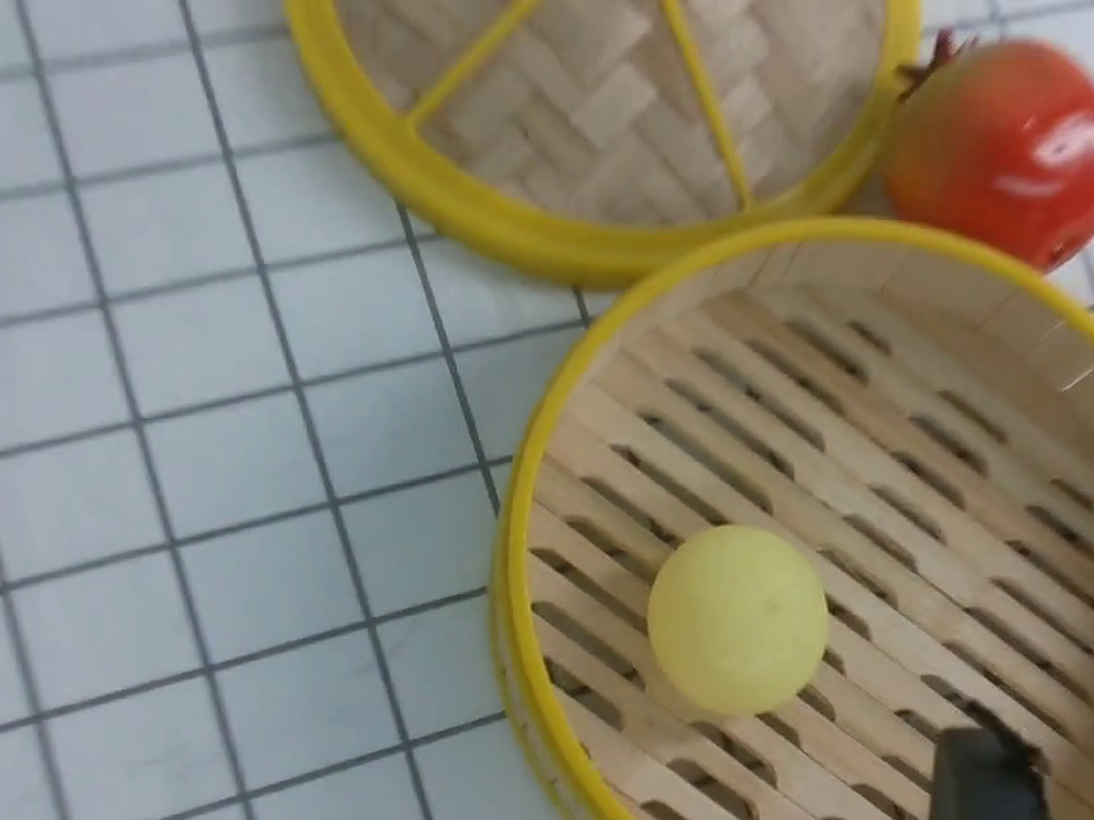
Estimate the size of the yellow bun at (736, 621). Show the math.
True size ≈ 5.6 cm
Opposite edges: (731, 720), (742, 526)
Size in the image = √((742 − 731)² + (720 − 526)²) = 194 px
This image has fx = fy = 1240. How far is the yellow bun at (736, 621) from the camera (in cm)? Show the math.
Depth = focal length × true size / size in the image = 1240 × 5.6 / 194 = 35.8 cm
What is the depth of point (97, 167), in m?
0.401
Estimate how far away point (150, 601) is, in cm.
38.0
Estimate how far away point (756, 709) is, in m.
0.361
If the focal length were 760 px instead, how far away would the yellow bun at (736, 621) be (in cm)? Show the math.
Depth = focal length × true size / size in the image = 760 × 5.6 / 194 = 21.9 cm
